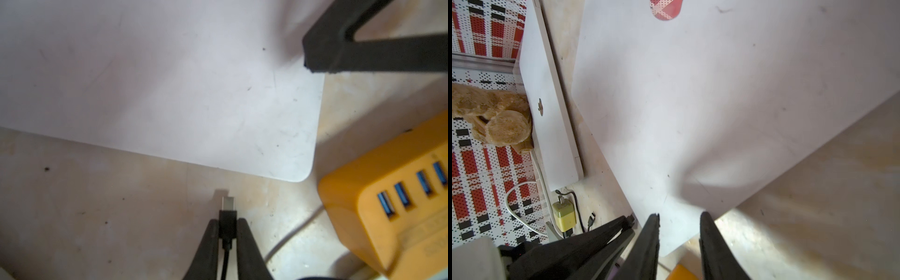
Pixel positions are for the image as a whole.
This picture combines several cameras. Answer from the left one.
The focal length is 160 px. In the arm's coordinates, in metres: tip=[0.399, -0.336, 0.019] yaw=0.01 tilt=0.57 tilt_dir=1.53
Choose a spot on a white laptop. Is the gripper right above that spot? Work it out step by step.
White laptop: pixel (170, 85)
Going straight down, the gripper lands at: (226, 227)
Error right in the picture ≈ -0.032 m
Error up in the picture ≈ 0.078 m
Picture right, in the arm's axes = (cos(yaw), sin(yaw)) = (cos(0.01), sin(0.01)) = (1.000, 0.010)
Picture up, in the arm's axes = (-sin(yaw), cos(yaw)) = (-0.010, 1.000)
Move = error right × picture right + error up × picture up = -0.032 × (1.000, 0.010) + 0.078 × (-0.010, 1.000) = (-0.033, 0.078) m
New position = tip + move = (0.399, -0.336) + (-0.033, 0.078) = (0.366, -0.258) m
Length of the move = √((-0.033)² + 0.078²) = 0.085 m
Lined up (within 0.02 m)? 0.085 ≥ 0.02, so no
